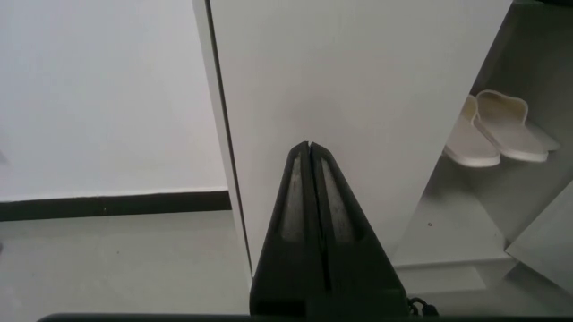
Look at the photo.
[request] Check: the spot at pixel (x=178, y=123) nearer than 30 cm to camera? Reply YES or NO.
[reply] NO
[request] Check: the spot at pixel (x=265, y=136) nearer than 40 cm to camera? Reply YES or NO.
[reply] YES
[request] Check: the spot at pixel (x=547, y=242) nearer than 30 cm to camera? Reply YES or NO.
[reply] NO
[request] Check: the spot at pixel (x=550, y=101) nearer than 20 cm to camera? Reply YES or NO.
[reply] NO
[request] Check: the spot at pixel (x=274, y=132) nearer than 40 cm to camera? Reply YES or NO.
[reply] YES
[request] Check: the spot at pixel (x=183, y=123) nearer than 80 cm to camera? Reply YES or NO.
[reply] YES
